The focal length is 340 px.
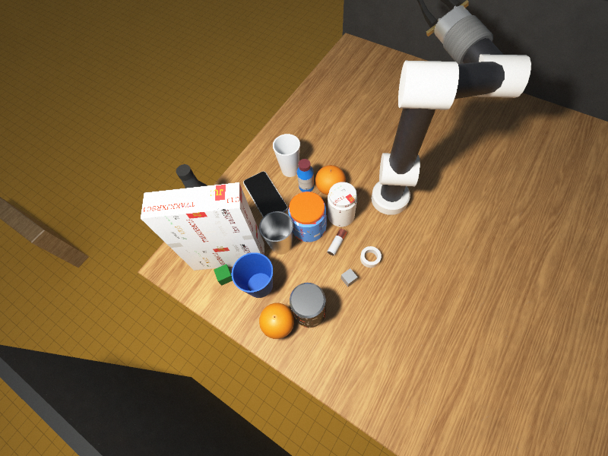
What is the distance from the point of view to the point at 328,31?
8.443ft

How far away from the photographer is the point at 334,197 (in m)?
0.801

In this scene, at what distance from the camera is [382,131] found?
1023 mm

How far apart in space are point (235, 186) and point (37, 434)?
1.647 m

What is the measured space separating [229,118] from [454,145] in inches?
64.03

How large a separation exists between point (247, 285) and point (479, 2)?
0.971 m

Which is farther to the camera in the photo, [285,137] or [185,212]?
[285,137]

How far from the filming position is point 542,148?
96.1cm

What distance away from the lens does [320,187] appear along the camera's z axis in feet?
2.933

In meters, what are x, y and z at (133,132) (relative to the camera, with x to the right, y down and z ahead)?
(-1.109, -0.620, 2.239)

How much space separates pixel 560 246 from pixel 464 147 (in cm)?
35.2

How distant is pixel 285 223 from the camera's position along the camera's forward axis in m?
0.831

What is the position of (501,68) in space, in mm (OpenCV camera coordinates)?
(349, -282, 610)

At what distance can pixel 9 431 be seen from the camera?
4.917ft

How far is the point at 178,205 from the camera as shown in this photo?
0.621 m

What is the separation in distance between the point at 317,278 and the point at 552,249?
0.570 metres

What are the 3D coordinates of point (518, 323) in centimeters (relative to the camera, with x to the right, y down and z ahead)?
(47.3, 21.0, 75.9)

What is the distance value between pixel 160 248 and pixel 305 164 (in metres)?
0.432

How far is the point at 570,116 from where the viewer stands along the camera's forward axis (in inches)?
39.58
